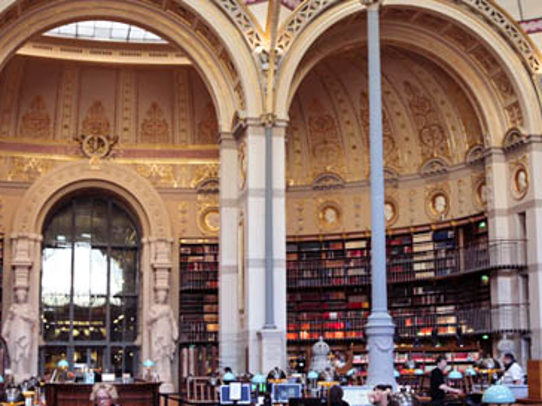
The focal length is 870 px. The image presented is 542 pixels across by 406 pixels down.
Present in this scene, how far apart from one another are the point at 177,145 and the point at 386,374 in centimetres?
1377

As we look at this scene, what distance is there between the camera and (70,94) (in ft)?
83.4

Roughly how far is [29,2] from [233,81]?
488 centimetres

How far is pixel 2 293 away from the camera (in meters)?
23.7

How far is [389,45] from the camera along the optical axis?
867 inches

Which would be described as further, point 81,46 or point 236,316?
point 81,46

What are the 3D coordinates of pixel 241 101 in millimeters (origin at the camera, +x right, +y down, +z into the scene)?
(-659, -2369, 20624)

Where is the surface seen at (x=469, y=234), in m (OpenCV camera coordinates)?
(5.11, 0.80, 22.01)

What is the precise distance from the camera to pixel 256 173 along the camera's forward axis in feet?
65.5

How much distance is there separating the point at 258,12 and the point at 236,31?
70cm

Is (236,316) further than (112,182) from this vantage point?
No

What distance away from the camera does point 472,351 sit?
69.6 ft

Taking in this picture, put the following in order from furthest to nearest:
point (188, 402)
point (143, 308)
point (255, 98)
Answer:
point (143, 308)
point (255, 98)
point (188, 402)

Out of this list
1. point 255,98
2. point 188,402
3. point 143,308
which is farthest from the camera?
point 143,308

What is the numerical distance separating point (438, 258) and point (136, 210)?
28.6ft

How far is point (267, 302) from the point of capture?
765 inches

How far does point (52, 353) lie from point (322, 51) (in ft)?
37.0

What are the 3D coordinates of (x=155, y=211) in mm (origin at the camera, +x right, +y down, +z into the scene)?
(-3229, 265, 24851)

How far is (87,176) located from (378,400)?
15925 millimetres

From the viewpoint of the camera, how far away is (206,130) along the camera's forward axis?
84.4 ft

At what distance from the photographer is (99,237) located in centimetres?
2524

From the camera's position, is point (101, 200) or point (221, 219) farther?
point (101, 200)

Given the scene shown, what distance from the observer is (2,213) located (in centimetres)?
2435
